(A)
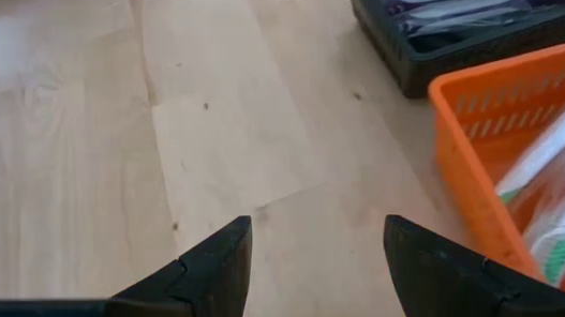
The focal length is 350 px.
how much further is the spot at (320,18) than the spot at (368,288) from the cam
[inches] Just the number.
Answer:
4
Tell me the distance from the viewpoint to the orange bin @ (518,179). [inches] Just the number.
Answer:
6
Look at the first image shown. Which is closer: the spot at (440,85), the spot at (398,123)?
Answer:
spot at (440,85)
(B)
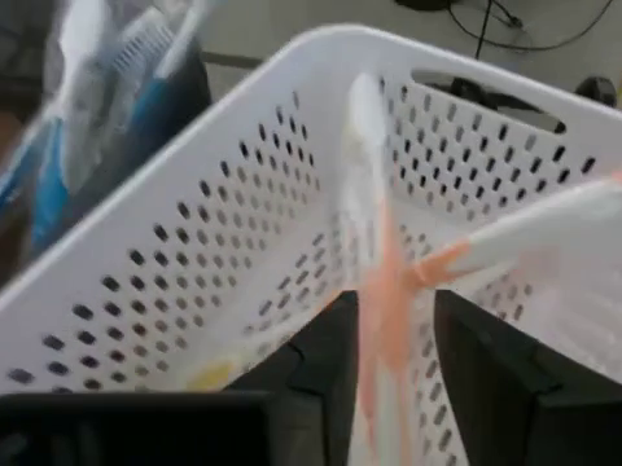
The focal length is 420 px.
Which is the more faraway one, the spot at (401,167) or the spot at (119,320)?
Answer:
spot at (401,167)
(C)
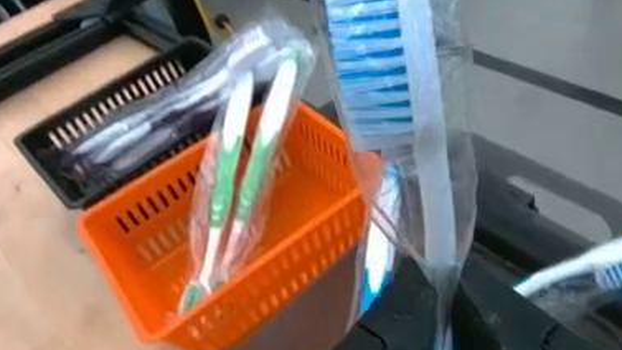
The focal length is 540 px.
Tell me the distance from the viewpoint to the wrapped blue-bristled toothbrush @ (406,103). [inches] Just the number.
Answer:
4
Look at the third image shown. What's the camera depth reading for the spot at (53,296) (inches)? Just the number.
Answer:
14
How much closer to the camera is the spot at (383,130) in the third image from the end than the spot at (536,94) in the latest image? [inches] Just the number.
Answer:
56
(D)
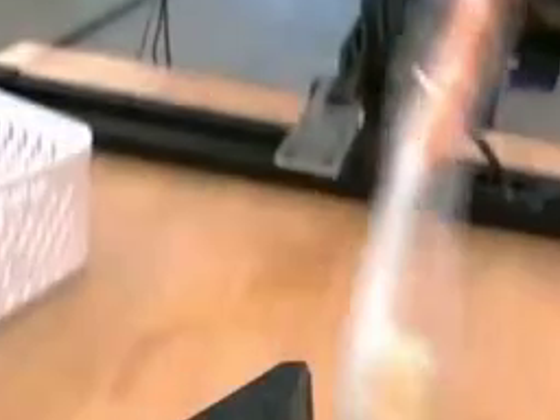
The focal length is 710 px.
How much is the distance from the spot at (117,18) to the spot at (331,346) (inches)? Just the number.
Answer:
120
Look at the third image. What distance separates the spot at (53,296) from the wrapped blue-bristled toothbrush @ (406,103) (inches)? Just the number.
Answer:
13
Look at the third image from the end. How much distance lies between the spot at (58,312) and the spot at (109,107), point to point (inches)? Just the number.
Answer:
3
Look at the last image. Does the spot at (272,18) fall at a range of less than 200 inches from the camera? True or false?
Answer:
true
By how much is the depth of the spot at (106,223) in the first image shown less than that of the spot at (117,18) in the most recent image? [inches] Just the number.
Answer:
120
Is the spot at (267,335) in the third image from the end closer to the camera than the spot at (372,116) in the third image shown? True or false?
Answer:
false
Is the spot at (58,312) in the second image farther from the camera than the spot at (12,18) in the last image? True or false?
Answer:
false
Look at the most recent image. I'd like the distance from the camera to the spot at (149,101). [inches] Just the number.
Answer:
25
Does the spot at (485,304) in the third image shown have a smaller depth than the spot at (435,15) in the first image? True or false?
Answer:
true
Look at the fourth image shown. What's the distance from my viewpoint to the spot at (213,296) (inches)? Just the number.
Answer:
17
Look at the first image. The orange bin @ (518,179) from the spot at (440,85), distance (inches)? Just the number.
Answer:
2
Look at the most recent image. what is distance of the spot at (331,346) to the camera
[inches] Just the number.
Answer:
16
